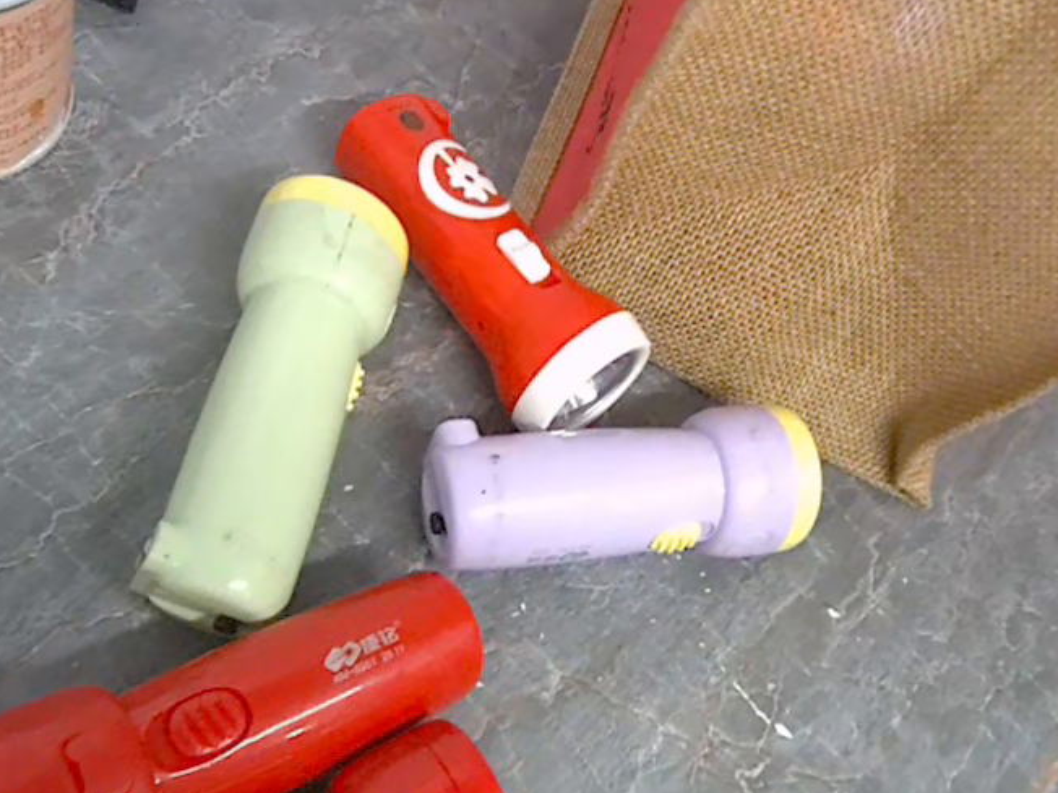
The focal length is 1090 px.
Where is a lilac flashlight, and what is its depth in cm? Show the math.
Pixel: (711, 487)
Edge pixels: (422, 497), (821, 479)
Apparent size = √((821 - 422)² + (497 - 479)²) = 399 px
Actual size ≈ 12.4 cm
Depth = focal length · actual size / apparent size = 1090 · 12.4 / 399 = 33.9 cm
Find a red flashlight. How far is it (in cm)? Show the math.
Pixel: (559, 338)
Edge pixels: (349, 122), (608, 406)
Apparent size = √((608 - 349)² + (406 - 122)²) = 384 px
Actual size ≈ 11.8 cm
Depth = focal length · actual size / apparent size = 1090 · 11.8 / 384 = 33.5 cm
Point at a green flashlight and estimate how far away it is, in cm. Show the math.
Pixel: (322, 257)
Edge pixels: (204, 625), (350, 183)
Apparent size = √((350 - 204)² + (625 - 183)²) = 465 px
Actual size ≈ 12.2 cm
Depth = focal length · actual size / apparent size = 1090 · 12.2 / 465 = 28.6 cm
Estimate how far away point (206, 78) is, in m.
0.364
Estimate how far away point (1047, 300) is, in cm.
33.8
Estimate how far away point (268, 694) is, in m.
0.250
